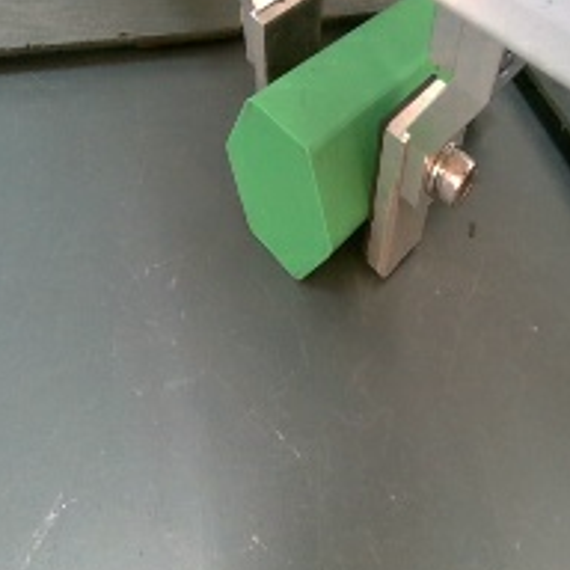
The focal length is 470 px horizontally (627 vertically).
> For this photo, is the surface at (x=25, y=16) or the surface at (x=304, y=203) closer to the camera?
surface at (x=304, y=203)
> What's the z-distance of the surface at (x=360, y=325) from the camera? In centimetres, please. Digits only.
13.0
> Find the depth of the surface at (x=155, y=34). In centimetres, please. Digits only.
18.1
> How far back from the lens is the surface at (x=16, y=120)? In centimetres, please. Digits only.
16.6
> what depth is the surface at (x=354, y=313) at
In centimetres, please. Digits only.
13.2
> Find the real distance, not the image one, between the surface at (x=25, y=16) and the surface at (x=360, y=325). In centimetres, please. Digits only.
14.8
